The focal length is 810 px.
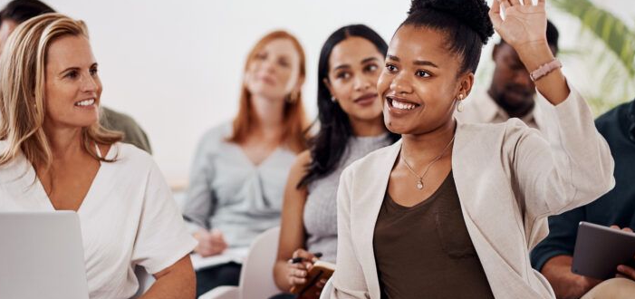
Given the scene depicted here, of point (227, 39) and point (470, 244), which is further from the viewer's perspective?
point (227, 39)

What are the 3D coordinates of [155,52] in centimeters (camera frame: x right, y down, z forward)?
(-93, -56, 463)

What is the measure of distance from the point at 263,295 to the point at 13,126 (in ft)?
3.49

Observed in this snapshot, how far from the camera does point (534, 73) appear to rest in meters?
1.69

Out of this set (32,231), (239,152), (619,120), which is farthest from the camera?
(239,152)

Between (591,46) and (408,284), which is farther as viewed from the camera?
(591,46)

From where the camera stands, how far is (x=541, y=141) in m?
1.85

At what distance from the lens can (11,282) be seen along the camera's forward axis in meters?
1.76

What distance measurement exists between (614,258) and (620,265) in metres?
0.02

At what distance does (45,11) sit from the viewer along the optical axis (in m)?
3.14

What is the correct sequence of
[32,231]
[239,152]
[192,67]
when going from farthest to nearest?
[192,67], [239,152], [32,231]

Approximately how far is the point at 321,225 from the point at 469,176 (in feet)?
3.17

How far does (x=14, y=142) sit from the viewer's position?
227cm

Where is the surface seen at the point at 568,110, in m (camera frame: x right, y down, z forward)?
(0.52, -0.08, 1.65)

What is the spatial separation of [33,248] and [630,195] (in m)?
1.77

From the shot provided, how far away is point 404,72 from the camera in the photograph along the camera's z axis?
1.95 meters

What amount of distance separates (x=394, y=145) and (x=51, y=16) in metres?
1.05

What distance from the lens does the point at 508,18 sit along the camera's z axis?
5.74 feet

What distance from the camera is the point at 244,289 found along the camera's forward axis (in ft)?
9.10

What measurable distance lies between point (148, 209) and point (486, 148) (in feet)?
3.21

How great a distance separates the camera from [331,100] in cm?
295

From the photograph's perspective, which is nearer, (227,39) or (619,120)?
(619,120)

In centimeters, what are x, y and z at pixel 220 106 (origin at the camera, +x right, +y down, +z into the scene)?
(-59, -26, 493)
